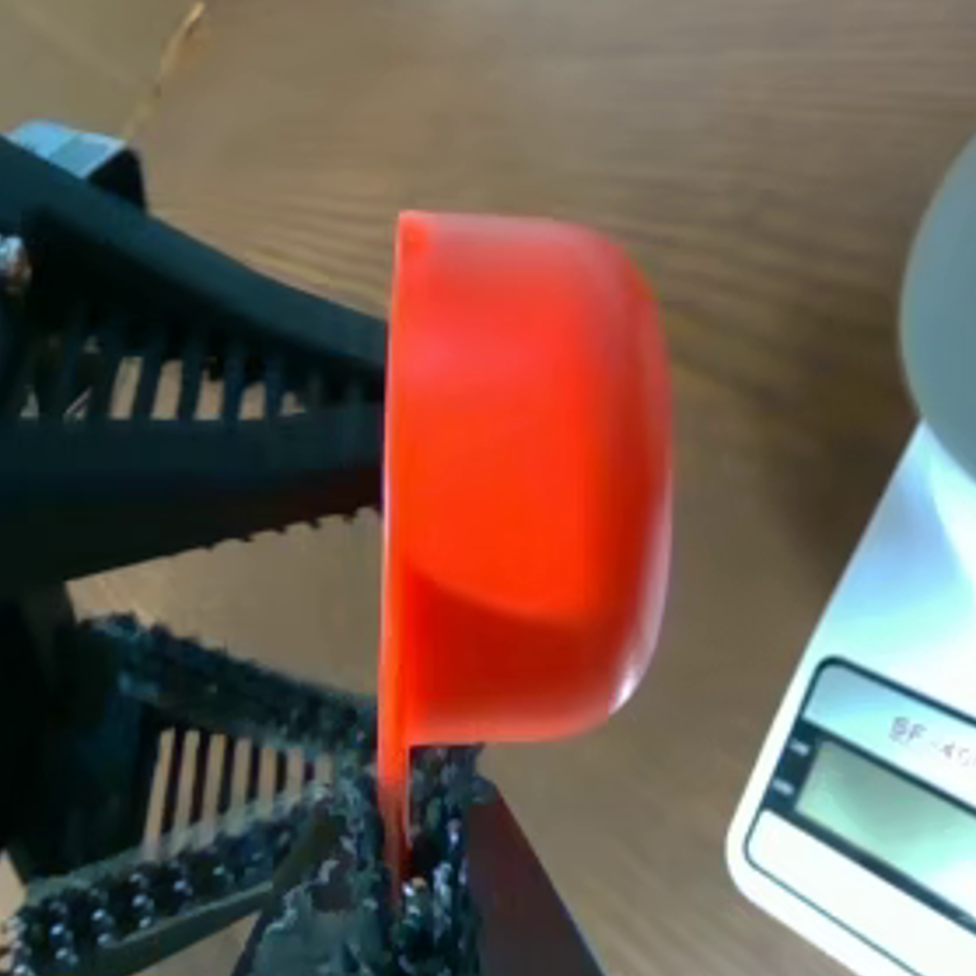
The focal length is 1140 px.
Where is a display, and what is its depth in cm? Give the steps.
Location: (900, 820)
Edge pixels: (892, 868), (932, 795)
Apparent size = √((932 − 892)² + (868 − 795)²) = 83 px
Real size ≈ 1.9 cm
Distance from the camera = focal length × real size / apparent size = 1140 × 1.9 / 83 = 26.1 cm
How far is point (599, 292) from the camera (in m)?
0.100
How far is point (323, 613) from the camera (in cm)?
46.4
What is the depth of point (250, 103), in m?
0.739
